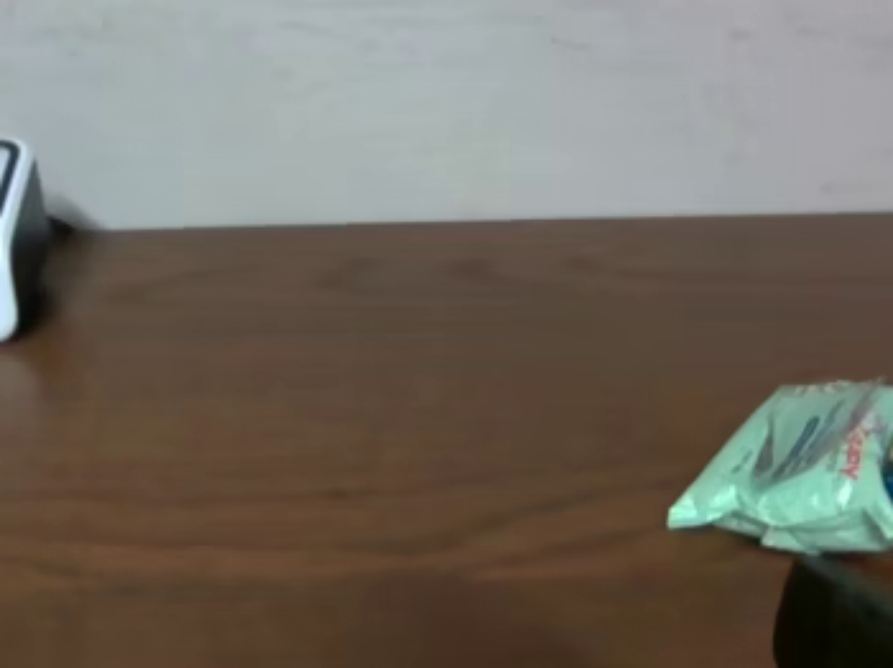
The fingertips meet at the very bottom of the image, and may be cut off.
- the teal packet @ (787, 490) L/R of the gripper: Right.
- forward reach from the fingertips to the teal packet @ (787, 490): 19.9 centimeters.
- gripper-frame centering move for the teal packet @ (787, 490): 17.3 centimeters to the right and 11.3 centimeters down.
